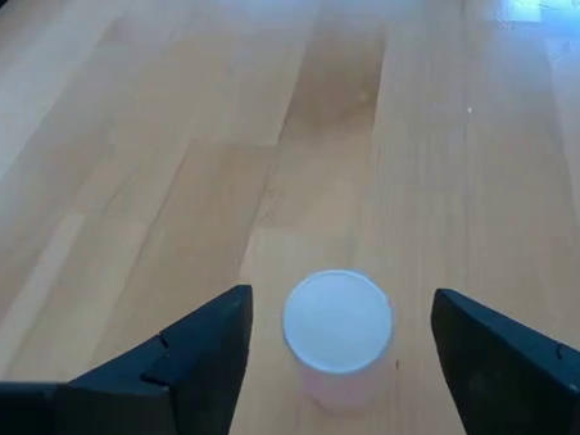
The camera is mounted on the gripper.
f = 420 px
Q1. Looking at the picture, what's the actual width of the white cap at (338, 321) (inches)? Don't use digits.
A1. one inch

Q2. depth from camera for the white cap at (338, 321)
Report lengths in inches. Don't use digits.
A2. four inches

